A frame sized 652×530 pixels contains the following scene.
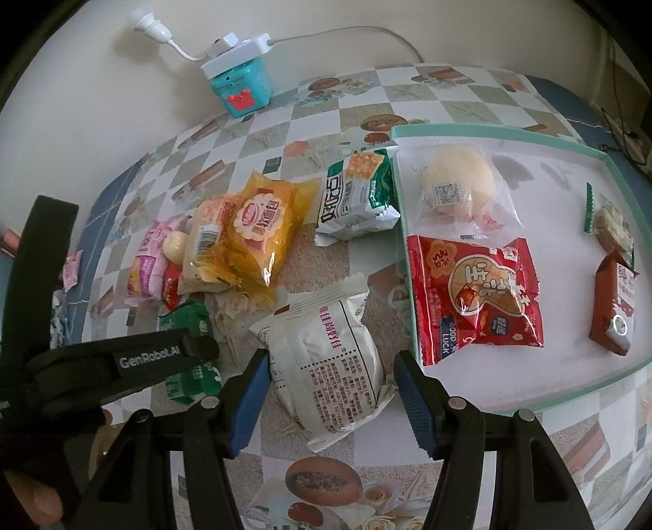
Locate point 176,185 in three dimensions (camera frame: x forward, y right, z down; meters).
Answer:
(0.301, -0.231, -0.153)

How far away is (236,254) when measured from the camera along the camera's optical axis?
0.537 ft

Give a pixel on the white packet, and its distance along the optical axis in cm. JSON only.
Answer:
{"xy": [327, 358], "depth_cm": 10.0}

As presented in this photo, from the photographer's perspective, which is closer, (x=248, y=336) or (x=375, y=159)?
(x=375, y=159)

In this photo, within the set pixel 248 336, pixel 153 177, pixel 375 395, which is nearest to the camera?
pixel 375 395

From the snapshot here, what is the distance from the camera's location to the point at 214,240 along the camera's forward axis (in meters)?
0.18

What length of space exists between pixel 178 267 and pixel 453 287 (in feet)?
0.75

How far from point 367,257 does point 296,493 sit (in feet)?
0.59

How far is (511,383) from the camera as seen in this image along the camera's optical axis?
4.83 inches

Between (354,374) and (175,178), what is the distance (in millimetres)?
389

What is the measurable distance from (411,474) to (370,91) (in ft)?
1.39

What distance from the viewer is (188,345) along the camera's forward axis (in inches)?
4.11

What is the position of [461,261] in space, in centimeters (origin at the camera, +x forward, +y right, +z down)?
(11.8, 6.8, -1.4)

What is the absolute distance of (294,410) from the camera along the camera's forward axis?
0.328 feet

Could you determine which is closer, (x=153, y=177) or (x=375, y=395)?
(x=375, y=395)

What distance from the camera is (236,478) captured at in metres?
0.14

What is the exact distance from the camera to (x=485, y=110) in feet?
0.69

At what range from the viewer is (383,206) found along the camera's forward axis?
0.490 feet
